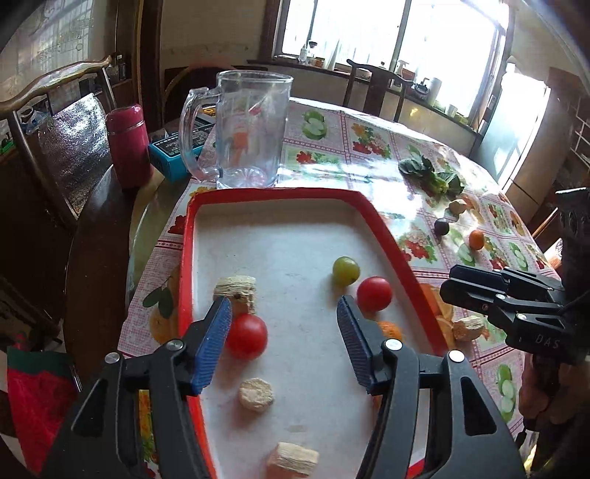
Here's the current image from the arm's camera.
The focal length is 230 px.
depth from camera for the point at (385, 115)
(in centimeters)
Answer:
The range from the camera to the point at (385, 115) is 128 cm.
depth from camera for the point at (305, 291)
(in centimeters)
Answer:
The range from the camera to the point at (305, 291) is 20 cm.
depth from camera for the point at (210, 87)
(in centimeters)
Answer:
The range from the camera to the point at (210, 87) is 131 cm.
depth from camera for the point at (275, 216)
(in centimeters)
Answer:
The range from the camera to the point at (275, 216) is 25 cm.
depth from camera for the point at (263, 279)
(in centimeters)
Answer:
The range from the camera to the point at (263, 279) is 20 cm.
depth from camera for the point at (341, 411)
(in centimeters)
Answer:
The range from the camera to the point at (341, 411) is 13 cm.
